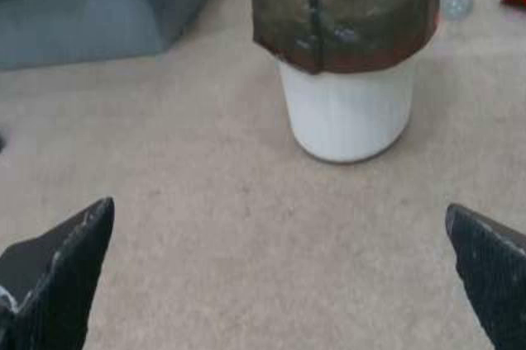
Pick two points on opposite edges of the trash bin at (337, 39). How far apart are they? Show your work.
Physical size: about 22.9 cm
Endpoints: (255, 39), (429, 39)
Apparent size = 429 - 255 = 174 px
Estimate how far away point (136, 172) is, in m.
0.752
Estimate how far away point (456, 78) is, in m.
0.680
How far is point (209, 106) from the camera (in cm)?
83.0
